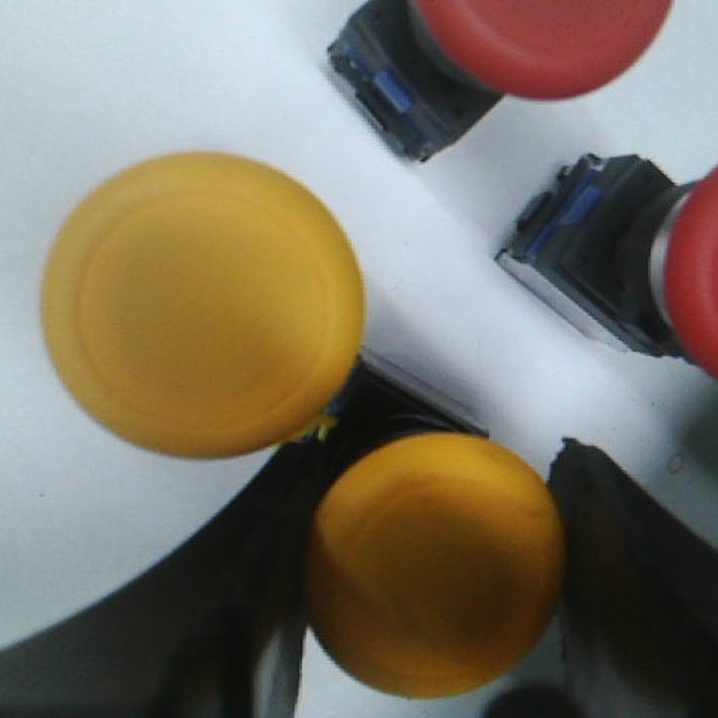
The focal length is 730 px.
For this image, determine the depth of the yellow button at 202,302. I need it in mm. 90 millimeters
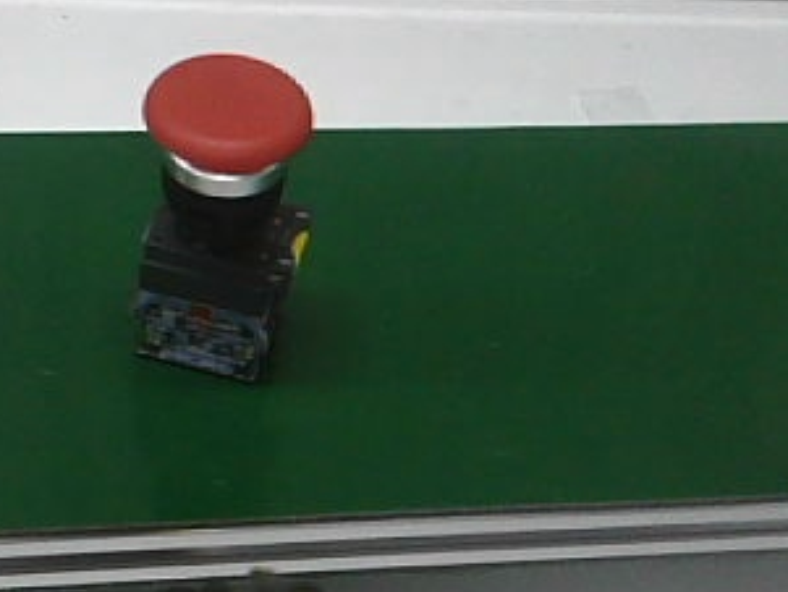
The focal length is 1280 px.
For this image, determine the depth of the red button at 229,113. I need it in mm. 275 millimeters
